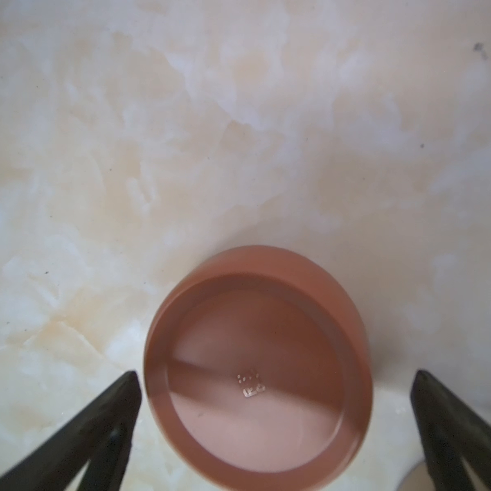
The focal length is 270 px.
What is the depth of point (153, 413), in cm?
9.6
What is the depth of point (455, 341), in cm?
9.8
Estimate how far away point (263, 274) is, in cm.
8.5
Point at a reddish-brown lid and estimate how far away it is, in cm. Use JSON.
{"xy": [257, 372], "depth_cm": 9.0}
